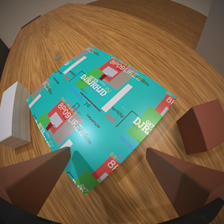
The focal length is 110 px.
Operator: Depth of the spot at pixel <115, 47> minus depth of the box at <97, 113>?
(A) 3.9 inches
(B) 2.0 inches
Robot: (A)
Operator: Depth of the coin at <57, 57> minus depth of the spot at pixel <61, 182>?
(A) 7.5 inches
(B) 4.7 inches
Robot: (B)
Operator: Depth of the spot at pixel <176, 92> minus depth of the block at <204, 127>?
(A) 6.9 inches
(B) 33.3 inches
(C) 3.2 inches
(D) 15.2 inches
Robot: (C)
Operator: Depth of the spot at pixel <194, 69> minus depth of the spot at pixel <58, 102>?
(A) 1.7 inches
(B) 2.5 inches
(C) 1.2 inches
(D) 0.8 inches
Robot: (C)
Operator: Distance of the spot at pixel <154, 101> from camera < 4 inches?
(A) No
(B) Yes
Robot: (A)
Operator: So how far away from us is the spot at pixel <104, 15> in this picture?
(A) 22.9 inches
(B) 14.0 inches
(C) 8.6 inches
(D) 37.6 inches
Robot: (B)
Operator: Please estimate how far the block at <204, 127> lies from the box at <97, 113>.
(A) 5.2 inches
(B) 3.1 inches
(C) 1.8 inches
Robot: (A)
